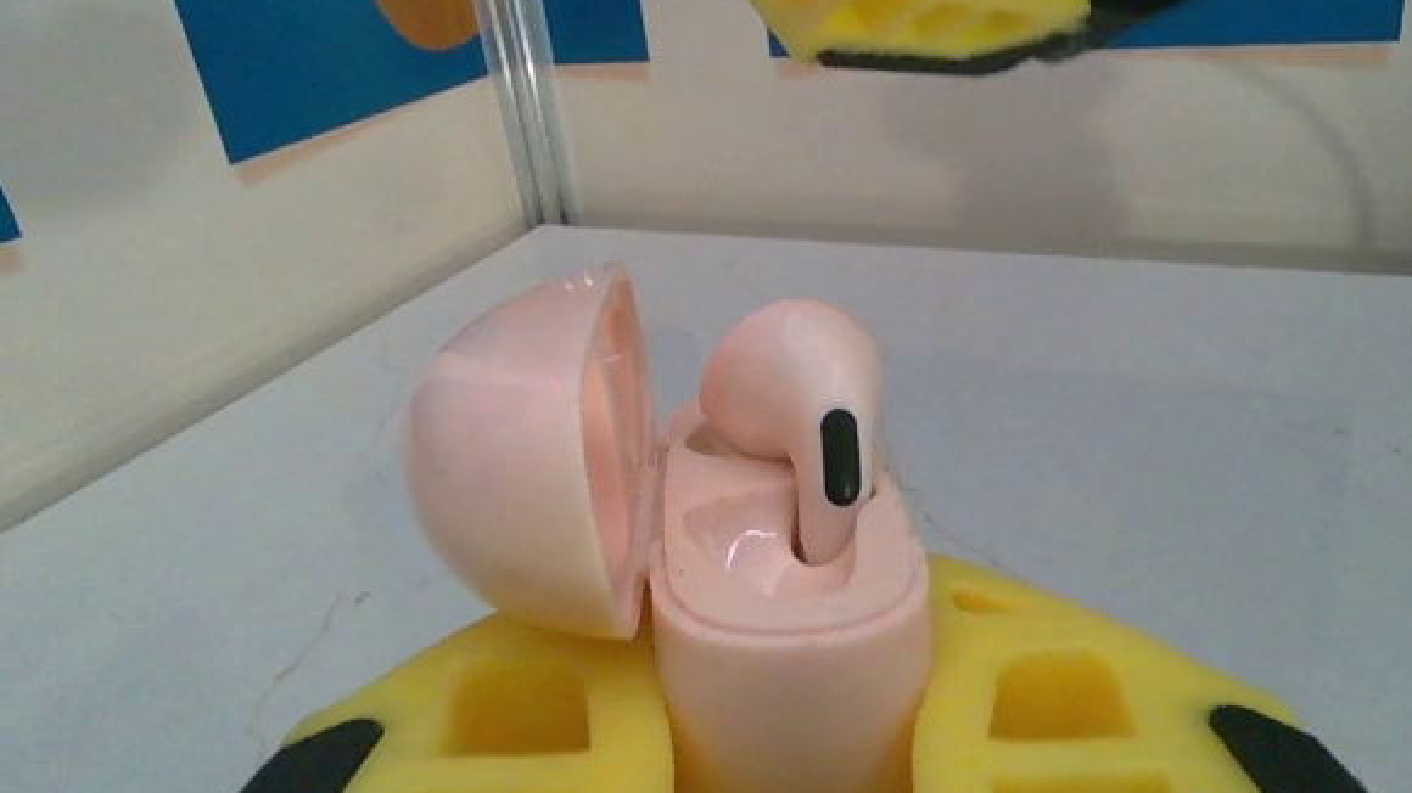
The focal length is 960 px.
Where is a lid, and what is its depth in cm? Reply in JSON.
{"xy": [524, 453], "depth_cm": 7.0}
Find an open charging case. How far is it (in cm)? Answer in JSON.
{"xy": [785, 648], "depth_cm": 6.5}
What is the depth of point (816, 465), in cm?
7.9
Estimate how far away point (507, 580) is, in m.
0.071
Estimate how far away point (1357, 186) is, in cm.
60.3
